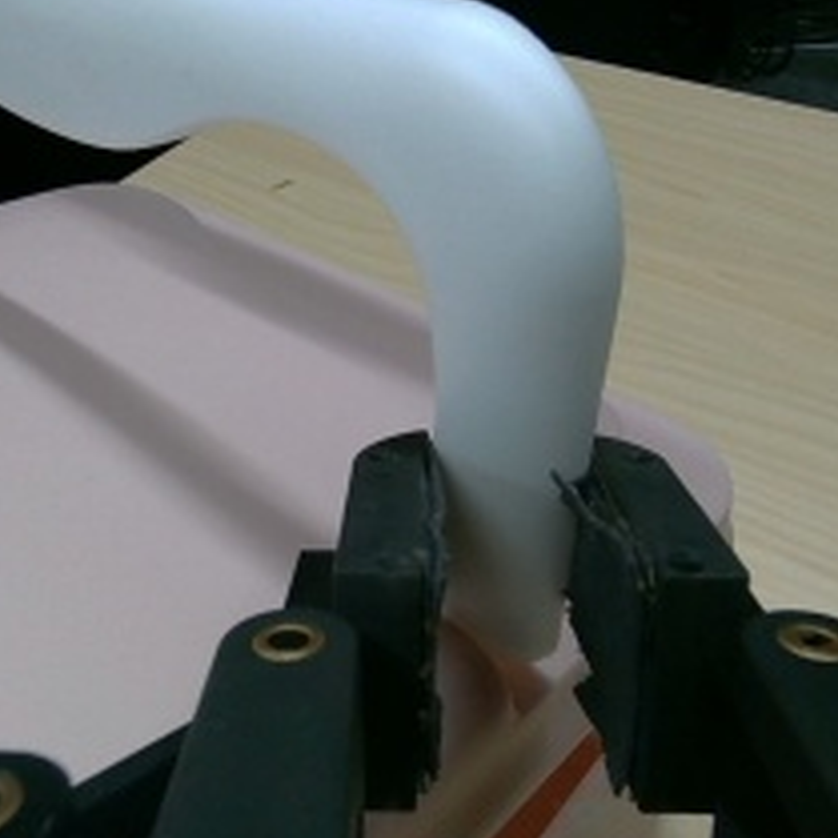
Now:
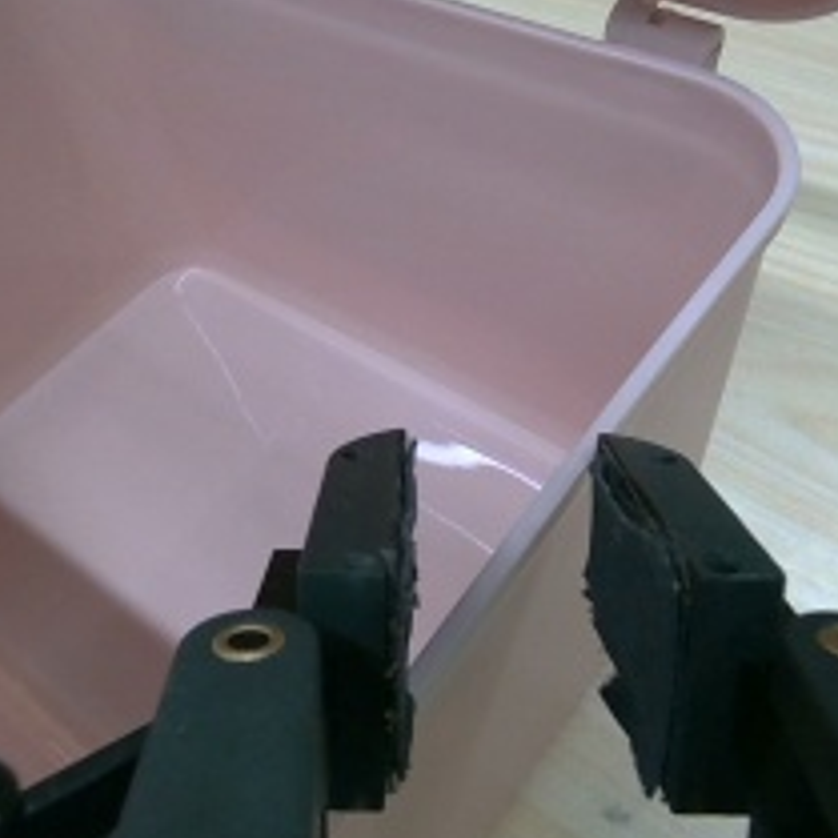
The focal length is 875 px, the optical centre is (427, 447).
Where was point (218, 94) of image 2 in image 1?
hidden
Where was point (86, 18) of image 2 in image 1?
hidden
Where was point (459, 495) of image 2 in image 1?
hidden
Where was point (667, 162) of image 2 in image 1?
hidden
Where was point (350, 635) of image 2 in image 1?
on the gripper
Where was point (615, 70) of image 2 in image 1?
hidden
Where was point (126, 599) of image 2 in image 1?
out of view
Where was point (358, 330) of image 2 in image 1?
hidden
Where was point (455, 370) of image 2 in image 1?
hidden
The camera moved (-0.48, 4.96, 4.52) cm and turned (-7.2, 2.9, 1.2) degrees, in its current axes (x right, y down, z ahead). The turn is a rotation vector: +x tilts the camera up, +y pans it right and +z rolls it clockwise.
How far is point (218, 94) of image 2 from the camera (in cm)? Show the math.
Match in image 1: hidden, so can't triangulate
Estimated depth ~ 24.5 cm
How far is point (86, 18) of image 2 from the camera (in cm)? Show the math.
Match in image 1: hidden, so can't triangulate
Estimated depth ~ 24.6 cm
